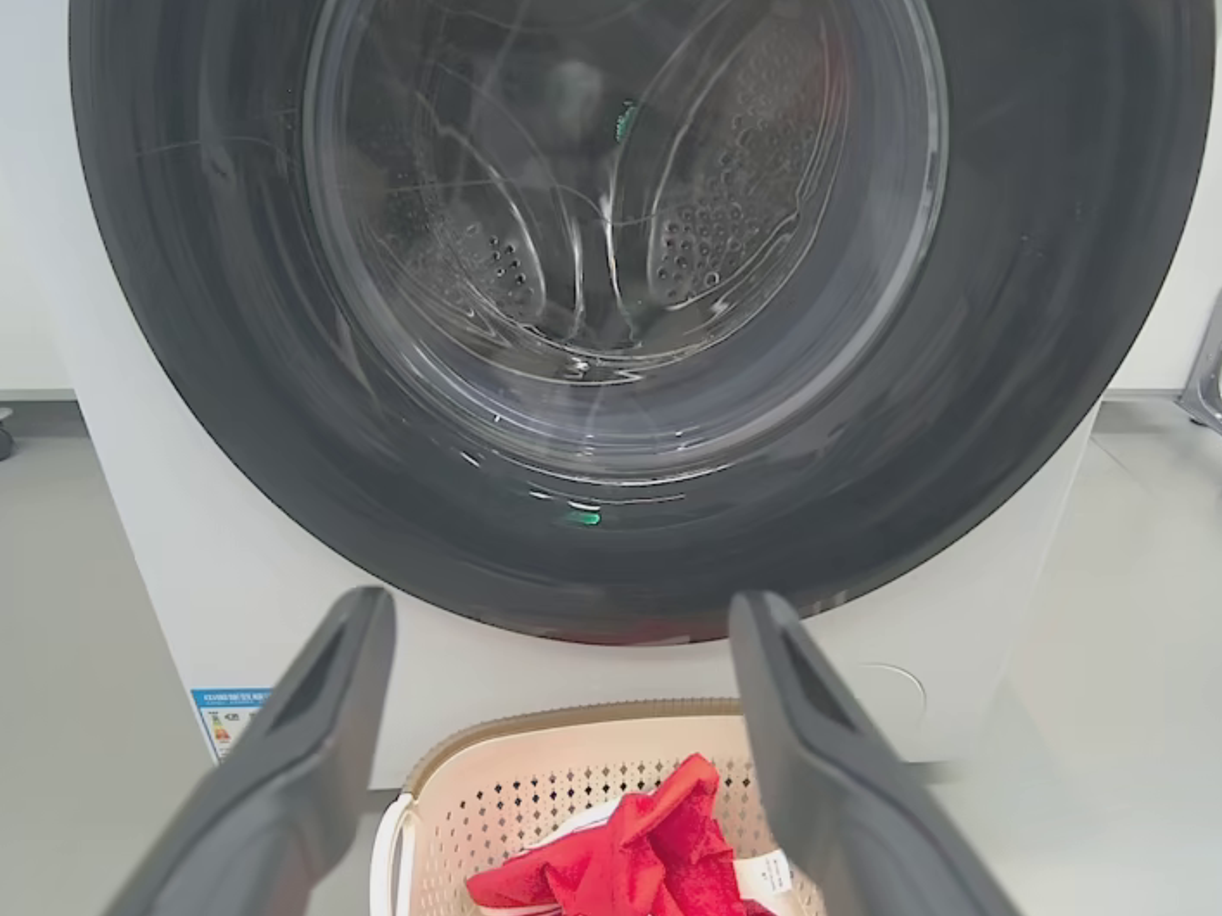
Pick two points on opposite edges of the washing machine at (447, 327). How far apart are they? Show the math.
Physical span ~ 50.7 cm
Endpoints: (57, 327), (1139, 327)
Apparent span = 1139 - 57 = 1082 px
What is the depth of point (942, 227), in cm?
39.1
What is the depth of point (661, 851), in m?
0.44
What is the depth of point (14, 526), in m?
0.98
